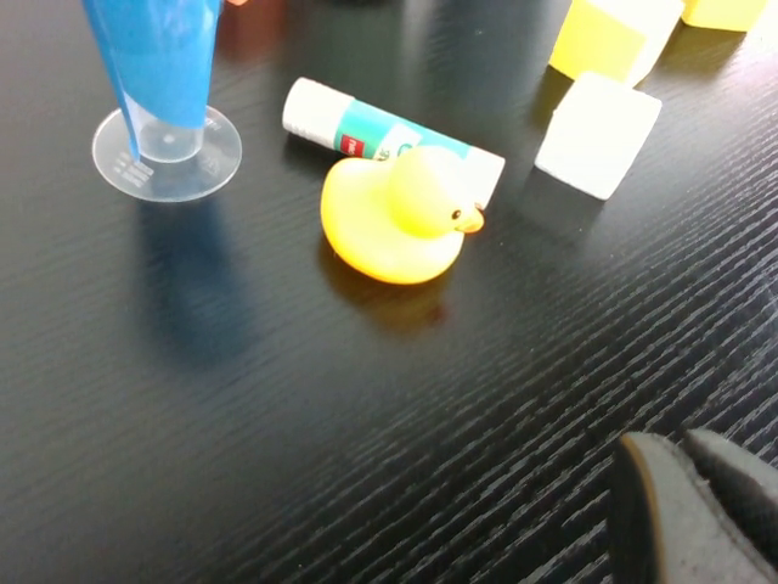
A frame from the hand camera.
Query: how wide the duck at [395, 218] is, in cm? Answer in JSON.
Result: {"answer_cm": 5.3}
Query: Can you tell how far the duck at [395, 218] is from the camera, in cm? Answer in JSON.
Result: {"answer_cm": 24.1}
